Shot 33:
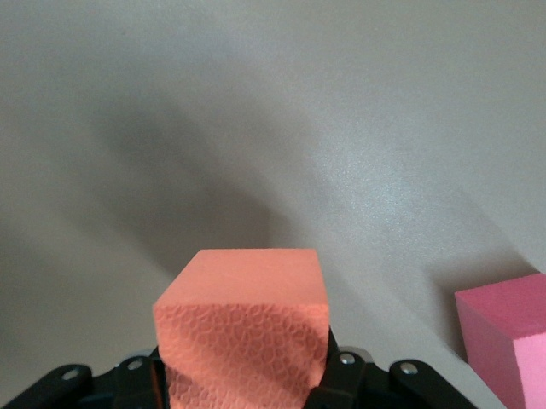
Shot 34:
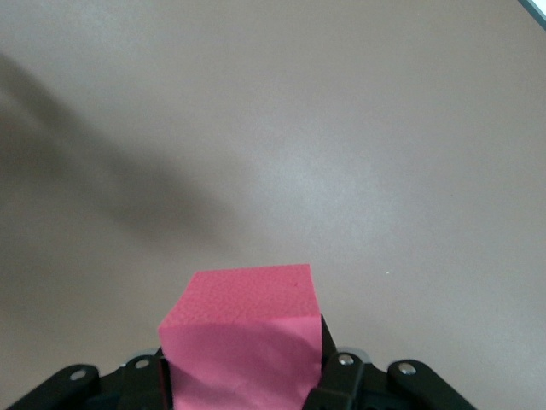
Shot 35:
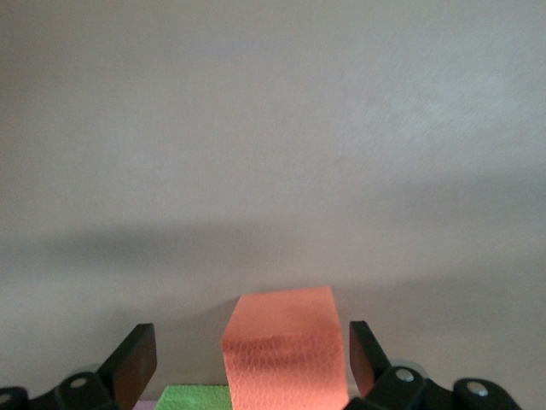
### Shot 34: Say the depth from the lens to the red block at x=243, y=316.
~11.5 centimetres

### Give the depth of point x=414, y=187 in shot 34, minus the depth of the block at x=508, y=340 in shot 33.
21.9 centimetres

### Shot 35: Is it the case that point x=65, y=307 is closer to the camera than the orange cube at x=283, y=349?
no

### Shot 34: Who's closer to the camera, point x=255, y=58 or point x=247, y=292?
point x=247, y=292

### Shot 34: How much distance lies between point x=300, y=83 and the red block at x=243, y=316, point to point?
~31.0 centimetres

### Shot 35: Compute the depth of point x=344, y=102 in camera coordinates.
~21.0 centimetres

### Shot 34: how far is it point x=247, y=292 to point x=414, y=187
~31.9 centimetres

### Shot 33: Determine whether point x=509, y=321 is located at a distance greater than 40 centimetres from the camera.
no

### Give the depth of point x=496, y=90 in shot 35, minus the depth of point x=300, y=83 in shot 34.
-16.3 centimetres

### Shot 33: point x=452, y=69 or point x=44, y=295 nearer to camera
point x=452, y=69

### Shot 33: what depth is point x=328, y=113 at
~20.8 centimetres

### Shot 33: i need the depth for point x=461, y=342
~23.4 centimetres

